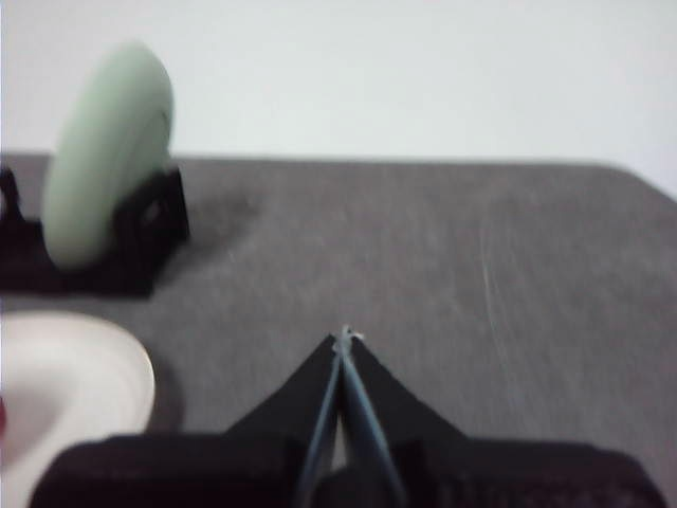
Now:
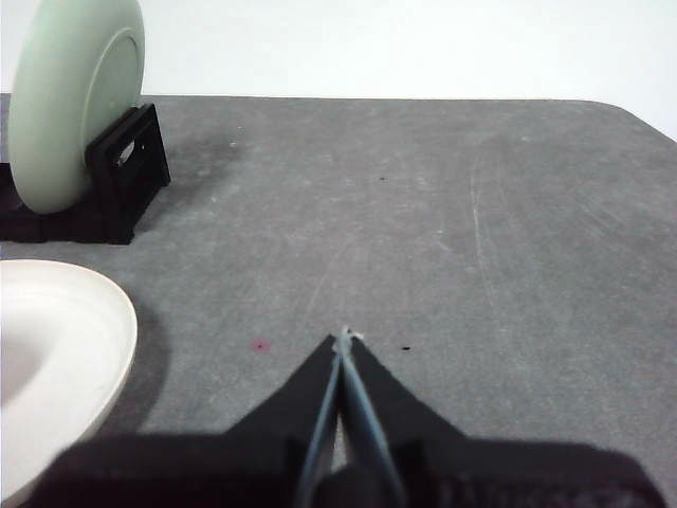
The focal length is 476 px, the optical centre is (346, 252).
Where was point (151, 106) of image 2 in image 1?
[176, 171]
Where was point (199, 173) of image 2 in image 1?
[218, 229]
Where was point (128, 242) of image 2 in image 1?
[147, 298]
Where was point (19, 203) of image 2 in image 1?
[46, 261]
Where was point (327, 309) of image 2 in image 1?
hidden
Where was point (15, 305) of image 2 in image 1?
[38, 359]
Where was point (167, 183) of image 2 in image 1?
[187, 240]
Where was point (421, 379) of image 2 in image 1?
hidden
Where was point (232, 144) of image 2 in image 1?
[249, 202]
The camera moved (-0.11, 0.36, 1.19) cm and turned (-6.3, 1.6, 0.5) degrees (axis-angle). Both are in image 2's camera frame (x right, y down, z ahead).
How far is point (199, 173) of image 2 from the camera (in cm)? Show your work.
Match in image 1: (218, 229)
Lens distortion: small
Corrected for the turn = (218, 229) rotated by (6.3, -1.6, -0.5) degrees = (202, 177)
Shift in y = 177 - 173 = 4 px, too small to triangulate
Estimated depth ≈ 49.9 cm
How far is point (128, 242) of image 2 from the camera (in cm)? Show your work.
Match in image 1: (147, 298)
Lens distortion: small
Corrected for the turn = (147, 298) rotated by (6.3, -1.6, -0.5) degrees = (132, 248)
Shift in y = 248 - 242 = 6 px, too small to triangulate
Estimated depth ≈ 38.6 cm
